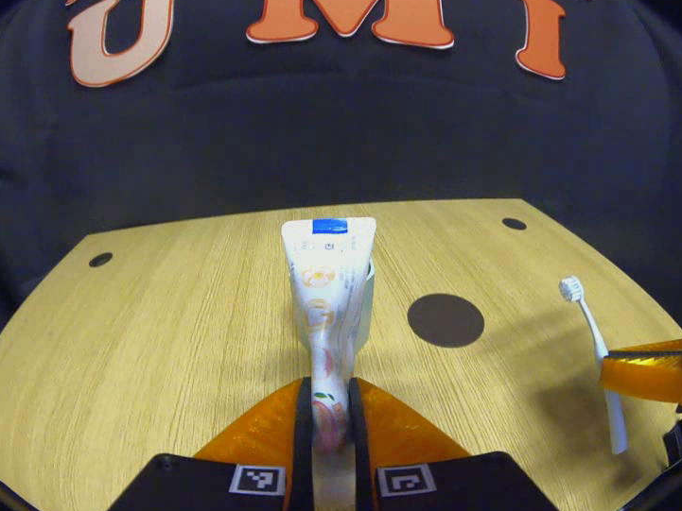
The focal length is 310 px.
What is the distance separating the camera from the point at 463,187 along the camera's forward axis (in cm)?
65.6

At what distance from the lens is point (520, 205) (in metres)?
0.669

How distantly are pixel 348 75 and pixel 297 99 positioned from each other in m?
0.107

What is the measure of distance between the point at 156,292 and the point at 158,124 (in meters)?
0.366

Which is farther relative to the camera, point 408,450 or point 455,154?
point 455,154

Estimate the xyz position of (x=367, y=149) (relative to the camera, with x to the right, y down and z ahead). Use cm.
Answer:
(5.4, -23.9, 56.6)

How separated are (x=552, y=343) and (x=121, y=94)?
846 millimetres

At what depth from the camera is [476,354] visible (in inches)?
11.61

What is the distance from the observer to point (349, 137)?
543 mm

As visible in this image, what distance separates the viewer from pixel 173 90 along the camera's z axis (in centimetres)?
41.7

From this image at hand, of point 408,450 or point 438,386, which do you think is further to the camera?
point 438,386

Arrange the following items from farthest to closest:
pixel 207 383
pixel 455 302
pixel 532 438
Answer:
pixel 455 302
pixel 207 383
pixel 532 438

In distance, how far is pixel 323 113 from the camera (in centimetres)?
50.4

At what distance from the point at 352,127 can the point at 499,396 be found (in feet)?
1.772

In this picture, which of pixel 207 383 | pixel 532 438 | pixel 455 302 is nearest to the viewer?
pixel 532 438

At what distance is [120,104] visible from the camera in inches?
15.85

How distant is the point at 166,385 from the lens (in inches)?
10.19

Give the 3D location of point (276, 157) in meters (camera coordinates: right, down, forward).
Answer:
(-0.123, -0.218, 0.551)

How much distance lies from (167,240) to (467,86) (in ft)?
2.326

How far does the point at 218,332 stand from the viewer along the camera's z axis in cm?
33.7

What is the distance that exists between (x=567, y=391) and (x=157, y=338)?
49.6 cm

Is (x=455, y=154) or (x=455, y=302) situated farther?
(x=455, y=154)

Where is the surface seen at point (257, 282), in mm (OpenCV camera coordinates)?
(-121, 45, 426)
